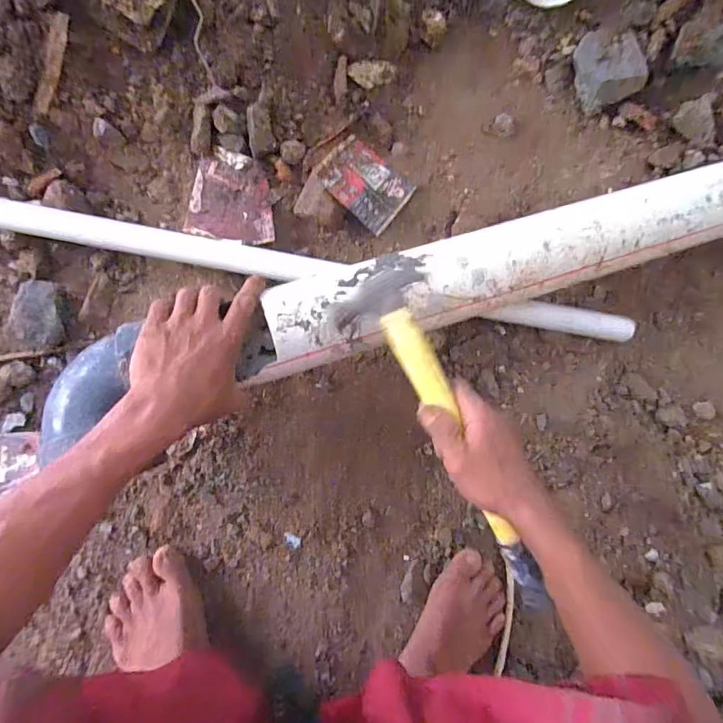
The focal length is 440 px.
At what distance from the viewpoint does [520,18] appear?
60.1 centimetres

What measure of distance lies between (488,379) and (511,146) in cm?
32.7

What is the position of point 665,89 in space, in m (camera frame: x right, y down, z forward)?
(0.428, -0.381, 0.595)

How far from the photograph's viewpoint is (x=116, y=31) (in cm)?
47.3

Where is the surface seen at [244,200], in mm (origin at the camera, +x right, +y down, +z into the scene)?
(-141, -195, 533)

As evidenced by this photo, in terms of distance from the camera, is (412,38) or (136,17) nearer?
(136,17)

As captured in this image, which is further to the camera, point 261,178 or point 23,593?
point 261,178

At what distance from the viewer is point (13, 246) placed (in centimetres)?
51.8

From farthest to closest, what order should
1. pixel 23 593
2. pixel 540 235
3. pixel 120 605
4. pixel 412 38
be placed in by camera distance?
pixel 412 38 > pixel 120 605 > pixel 540 235 > pixel 23 593

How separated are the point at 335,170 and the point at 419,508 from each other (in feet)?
1.404

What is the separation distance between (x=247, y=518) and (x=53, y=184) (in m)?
0.447

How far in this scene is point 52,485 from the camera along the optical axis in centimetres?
28.8

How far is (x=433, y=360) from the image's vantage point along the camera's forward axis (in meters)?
0.376

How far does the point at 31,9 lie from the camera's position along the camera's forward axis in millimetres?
461

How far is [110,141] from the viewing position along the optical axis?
0.507m

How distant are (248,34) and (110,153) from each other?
0.208 metres

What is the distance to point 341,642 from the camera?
1.691 ft

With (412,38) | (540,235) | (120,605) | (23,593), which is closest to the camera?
(23,593)

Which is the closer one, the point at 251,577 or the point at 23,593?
the point at 23,593

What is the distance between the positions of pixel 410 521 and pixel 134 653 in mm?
326

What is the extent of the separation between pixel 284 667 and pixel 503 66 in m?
0.813

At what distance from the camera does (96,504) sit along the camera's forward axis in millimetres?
302

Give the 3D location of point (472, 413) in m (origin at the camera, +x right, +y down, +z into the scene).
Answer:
(0.095, 0.045, 0.370)
